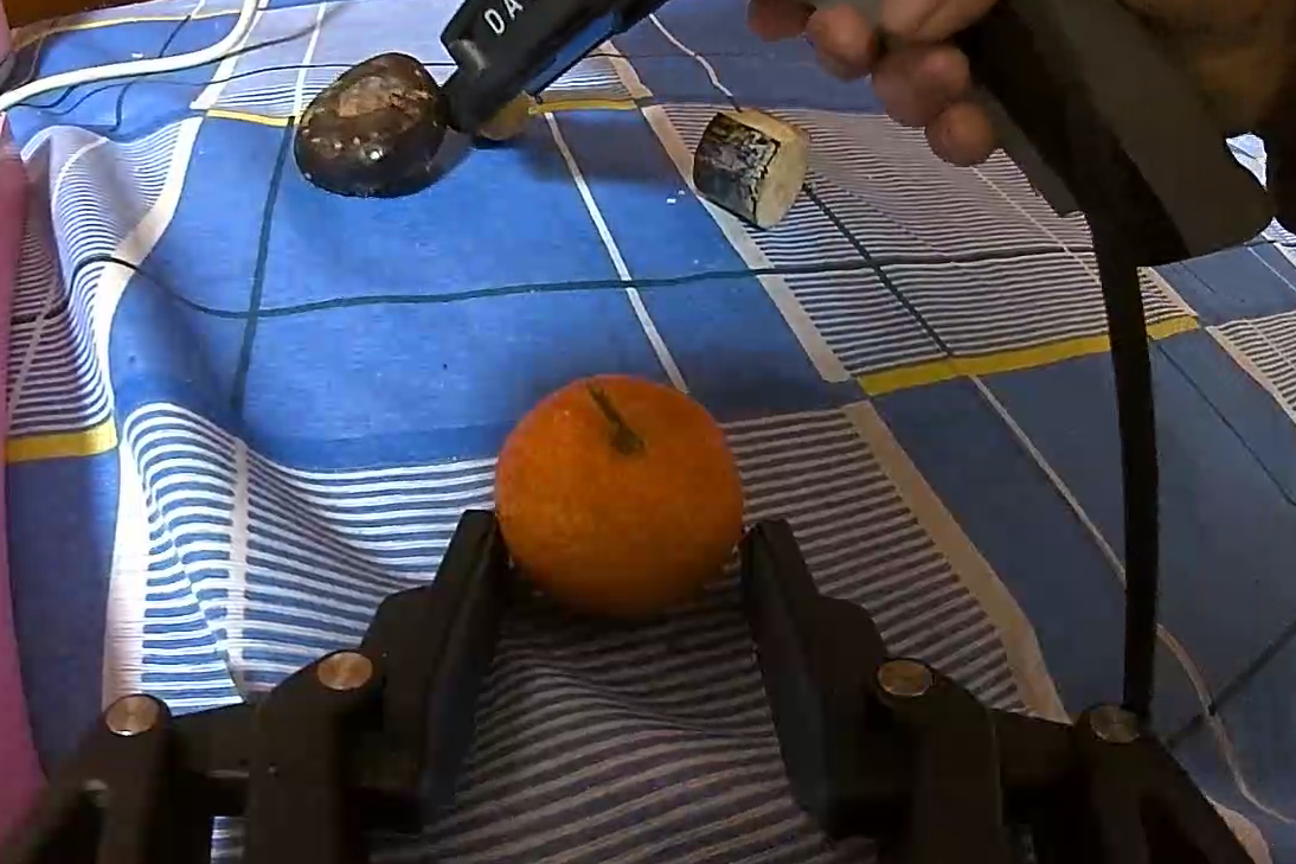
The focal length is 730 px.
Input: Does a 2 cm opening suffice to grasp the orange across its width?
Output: no
